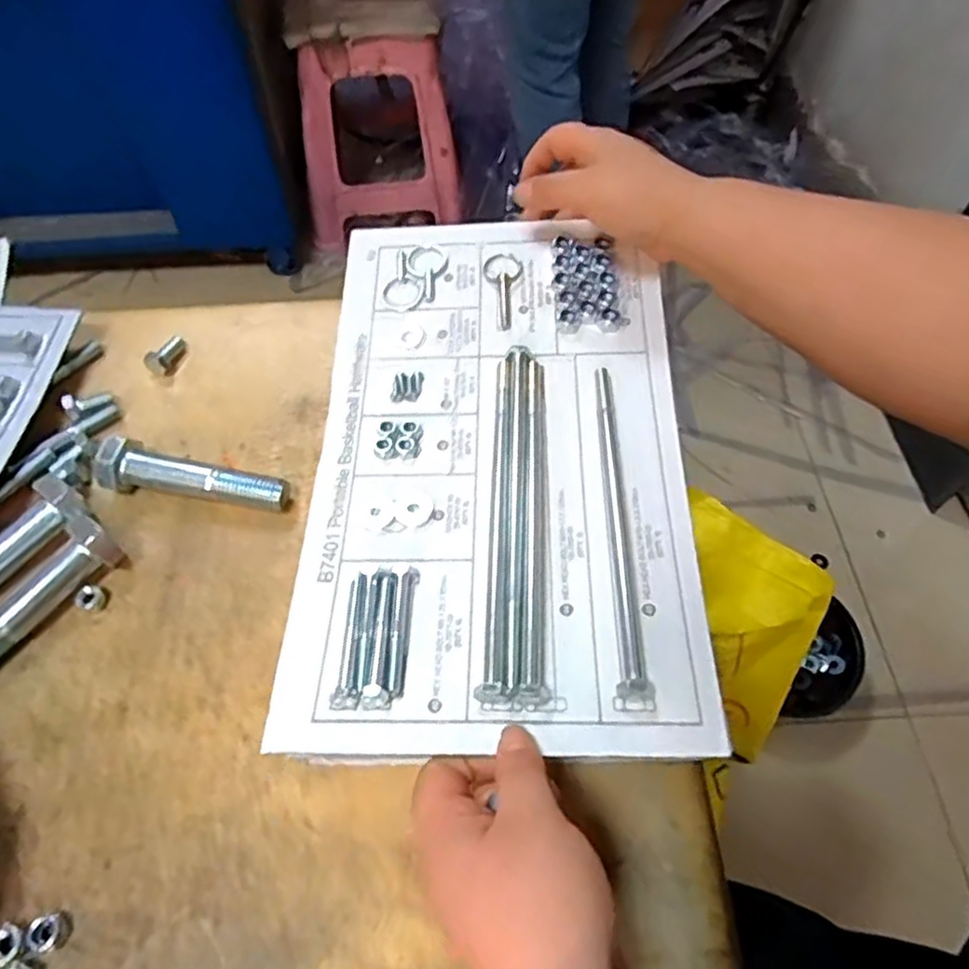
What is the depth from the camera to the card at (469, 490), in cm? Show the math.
Edge pixels: (489, 222), (489, 755)
Physical span across the line of sight ≈ 33.1 cm
Apparent span = 755 - 222 = 533 px
Focal length ≈ 710 px
Depth = focal length · physical span / apparent span = 710 · 33.1 / 533 = 44.1 cm
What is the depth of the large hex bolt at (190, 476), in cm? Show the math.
Edge pixels: (93, 456), (286, 508)
Physical span across the line of sight ≈ 13.2 cm
Apparent span = √((286 - 93)² + (508 - 456)²) = 200 px
Depth = focal length · physical span / apparent span = 710 · 13.2 / 200 = 46.9 cm
